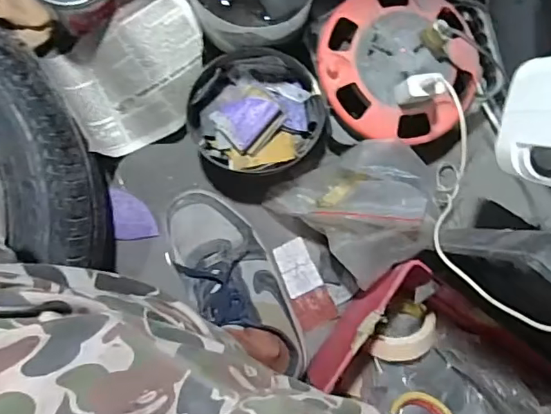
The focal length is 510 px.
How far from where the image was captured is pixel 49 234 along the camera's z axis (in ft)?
1.760

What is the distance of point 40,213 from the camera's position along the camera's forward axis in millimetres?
540

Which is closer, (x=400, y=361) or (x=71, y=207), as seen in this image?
(x=71, y=207)

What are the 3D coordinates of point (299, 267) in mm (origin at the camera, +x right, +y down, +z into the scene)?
(34, 80, 692)

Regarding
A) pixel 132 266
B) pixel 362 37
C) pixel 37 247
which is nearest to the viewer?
pixel 37 247

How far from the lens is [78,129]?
0.594 meters

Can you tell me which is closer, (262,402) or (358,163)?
(262,402)

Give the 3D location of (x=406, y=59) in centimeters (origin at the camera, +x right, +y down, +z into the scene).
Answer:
(16.3, -18.3, 61.1)

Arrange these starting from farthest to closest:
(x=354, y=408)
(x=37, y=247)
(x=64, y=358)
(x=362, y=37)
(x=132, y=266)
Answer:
(x=132, y=266) > (x=362, y=37) > (x=37, y=247) > (x=354, y=408) > (x=64, y=358)

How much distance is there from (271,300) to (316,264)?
3.58 inches

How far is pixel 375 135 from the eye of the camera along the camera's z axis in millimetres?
617

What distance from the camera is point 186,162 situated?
2.281ft

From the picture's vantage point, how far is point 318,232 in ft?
2.191

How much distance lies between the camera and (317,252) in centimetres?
69.1

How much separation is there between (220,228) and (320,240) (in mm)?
134

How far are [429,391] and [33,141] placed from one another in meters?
0.537

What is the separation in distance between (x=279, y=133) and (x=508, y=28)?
1.070ft

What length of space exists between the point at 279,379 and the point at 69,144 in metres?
0.354

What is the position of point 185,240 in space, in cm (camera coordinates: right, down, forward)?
(-10.6, 3.9, 63.3)

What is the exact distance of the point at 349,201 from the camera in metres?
0.620

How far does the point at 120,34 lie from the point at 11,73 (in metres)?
0.124

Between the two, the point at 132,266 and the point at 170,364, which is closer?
the point at 170,364

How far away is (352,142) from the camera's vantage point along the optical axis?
634 mm
